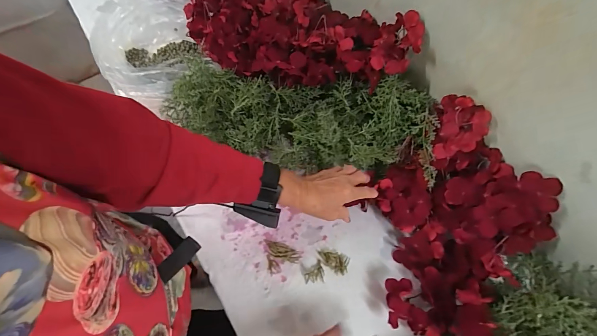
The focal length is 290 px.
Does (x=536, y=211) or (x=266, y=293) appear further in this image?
(x=266, y=293)

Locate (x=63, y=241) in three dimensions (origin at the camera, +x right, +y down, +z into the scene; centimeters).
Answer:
(-18.0, 5.6, 22.4)

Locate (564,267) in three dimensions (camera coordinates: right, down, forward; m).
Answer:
(0.395, 0.148, 0.434)

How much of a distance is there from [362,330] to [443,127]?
0.372 metres

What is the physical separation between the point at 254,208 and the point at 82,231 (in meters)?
0.219

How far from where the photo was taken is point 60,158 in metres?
0.268

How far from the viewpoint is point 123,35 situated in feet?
2.310

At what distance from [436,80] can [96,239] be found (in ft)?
1.742

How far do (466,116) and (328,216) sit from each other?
278 millimetres

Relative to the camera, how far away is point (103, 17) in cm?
72.9

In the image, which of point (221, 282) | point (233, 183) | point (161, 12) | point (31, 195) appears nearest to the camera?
point (31, 195)

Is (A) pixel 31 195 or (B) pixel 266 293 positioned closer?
(A) pixel 31 195

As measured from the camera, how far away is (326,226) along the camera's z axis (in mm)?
568

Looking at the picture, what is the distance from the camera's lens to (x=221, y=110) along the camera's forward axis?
58.0 centimetres

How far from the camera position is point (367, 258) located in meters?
0.551

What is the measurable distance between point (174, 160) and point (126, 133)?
0.197ft

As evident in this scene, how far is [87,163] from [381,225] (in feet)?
1.578

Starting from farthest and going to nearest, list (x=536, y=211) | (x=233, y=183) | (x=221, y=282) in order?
(x=221, y=282)
(x=536, y=211)
(x=233, y=183)

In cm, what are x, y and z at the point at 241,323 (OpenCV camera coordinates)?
(-9.9, 27.0, 50.7)

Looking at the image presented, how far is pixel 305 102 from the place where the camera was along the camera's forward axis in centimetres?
57.5

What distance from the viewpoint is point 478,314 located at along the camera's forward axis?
41.7 centimetres

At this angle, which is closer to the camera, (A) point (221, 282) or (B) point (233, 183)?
(B) point (233, 183)

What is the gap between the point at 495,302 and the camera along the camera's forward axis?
0.453 metres
